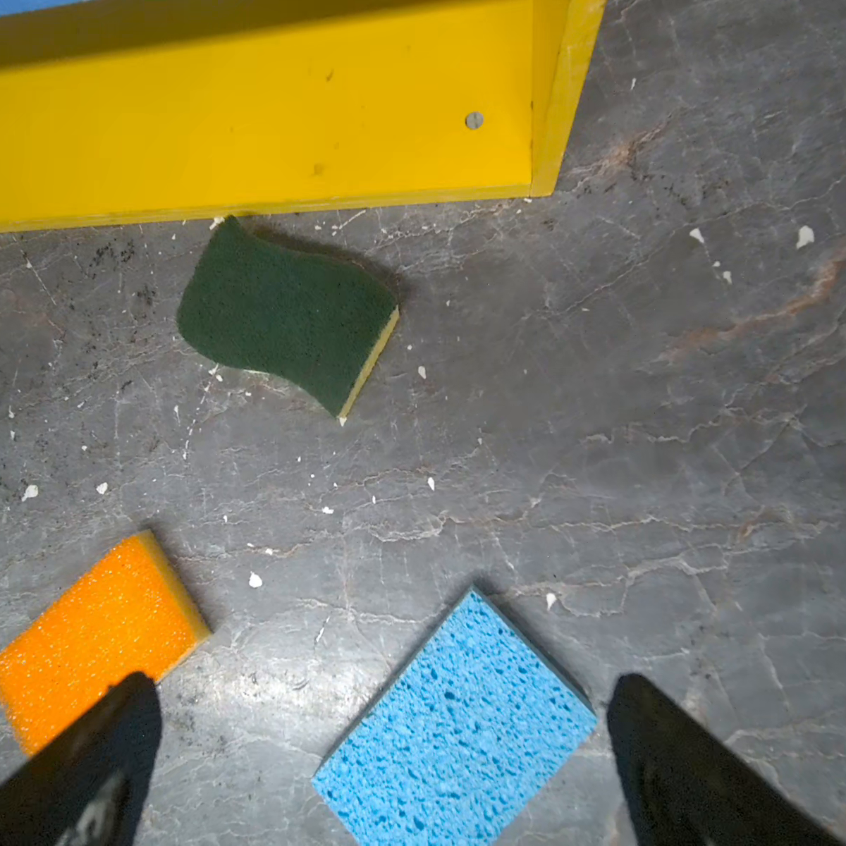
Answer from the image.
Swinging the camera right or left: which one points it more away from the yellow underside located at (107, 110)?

right

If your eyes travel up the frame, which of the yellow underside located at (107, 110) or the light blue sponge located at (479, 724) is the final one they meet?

the yellow underside

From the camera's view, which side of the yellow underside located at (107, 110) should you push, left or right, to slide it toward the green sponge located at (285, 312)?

left

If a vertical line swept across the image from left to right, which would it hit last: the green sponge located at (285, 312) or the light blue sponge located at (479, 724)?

the light blue sponge

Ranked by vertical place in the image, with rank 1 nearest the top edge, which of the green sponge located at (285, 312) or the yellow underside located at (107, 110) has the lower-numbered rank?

the yellow underside

